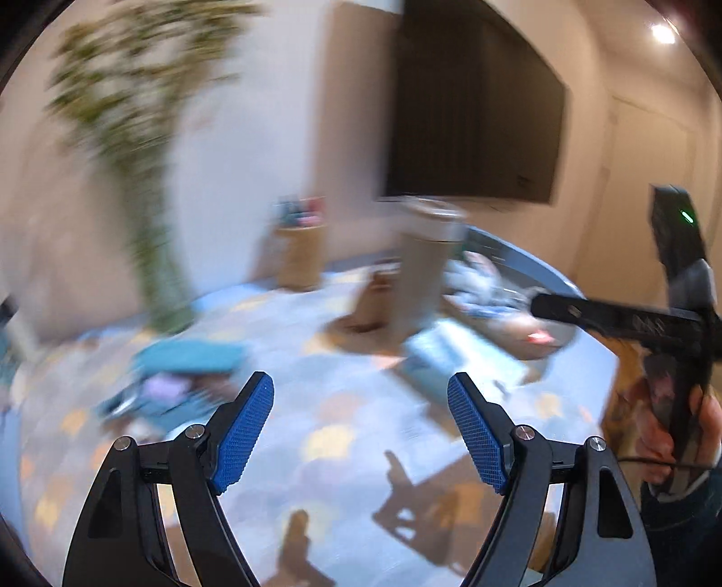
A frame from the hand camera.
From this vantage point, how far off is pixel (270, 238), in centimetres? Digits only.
48.0

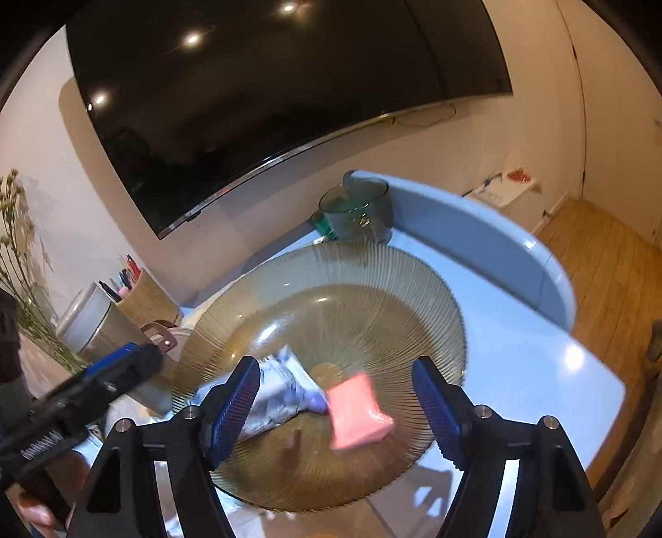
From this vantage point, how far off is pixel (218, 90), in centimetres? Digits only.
23.8

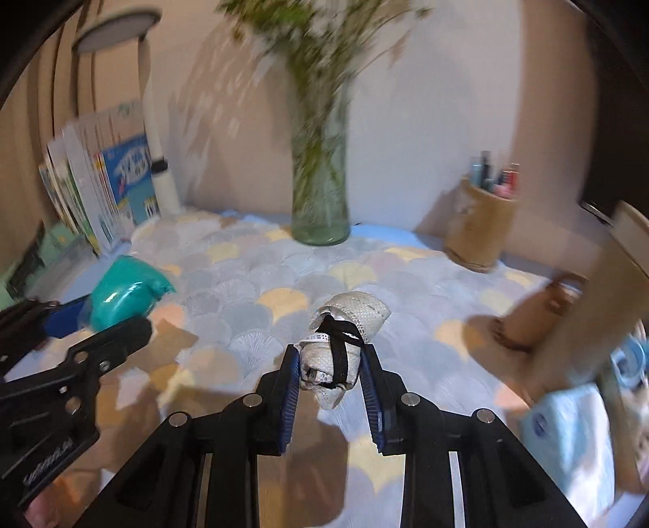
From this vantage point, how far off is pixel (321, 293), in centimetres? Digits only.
27.6

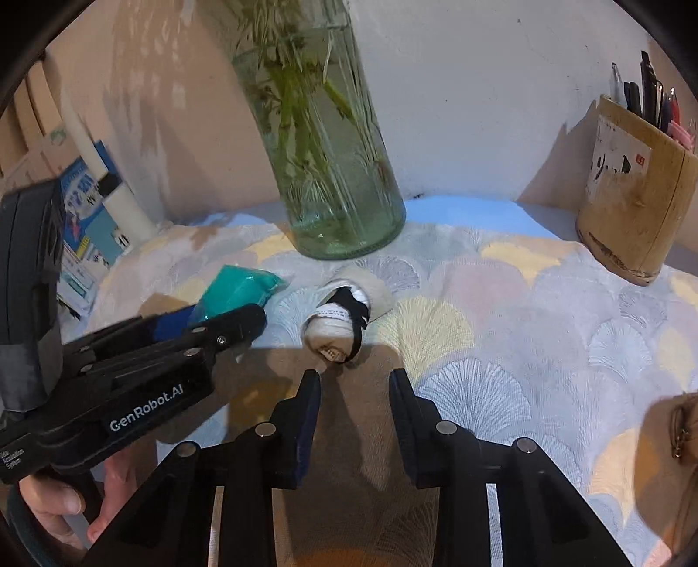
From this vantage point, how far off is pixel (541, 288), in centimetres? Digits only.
12.9

